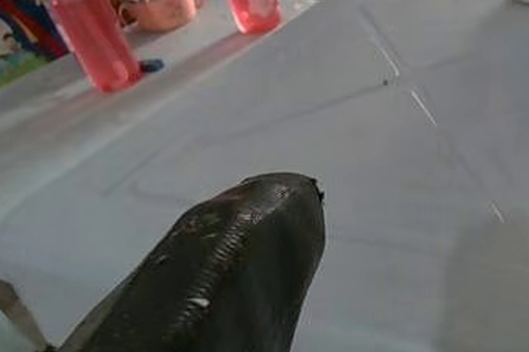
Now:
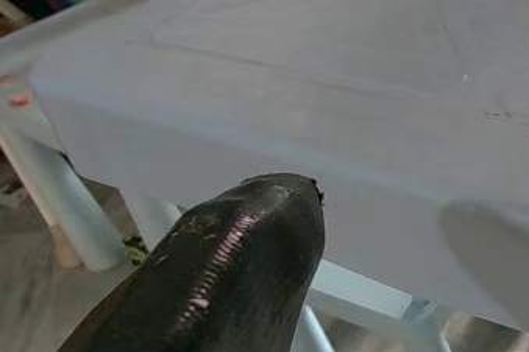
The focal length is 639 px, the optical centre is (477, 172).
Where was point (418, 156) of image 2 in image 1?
[480, 321]
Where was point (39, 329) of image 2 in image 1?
out of view
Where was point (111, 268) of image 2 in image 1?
out of view
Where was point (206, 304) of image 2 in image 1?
on the gripper
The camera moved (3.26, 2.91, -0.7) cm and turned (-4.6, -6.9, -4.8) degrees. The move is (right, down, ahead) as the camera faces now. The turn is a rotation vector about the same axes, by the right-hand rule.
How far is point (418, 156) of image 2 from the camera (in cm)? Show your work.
Same point in image 1: (480, 321)
Lens distortion: small
Corrected for the turn = (480, 321) rotated by (4.6, 6.9, 4.8) degrees = (546, 272)
Disparity in x = 546 - 418 = 128 px
Pixels from centre = 546 - 477 = 69 px
Depth = (focal length * move right - pixels from centre * move ahead) / disparity = (639 * 3.26 - 69 * (-0.7)) / 128 = (2083.14 - (-48.3)) / 128 = 2131.44 / 128 = 16.7 cm
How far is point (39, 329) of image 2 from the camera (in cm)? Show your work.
Same point in image 1: out of view, so can't triangulate
Depth by eye ≈ 116.9 cm
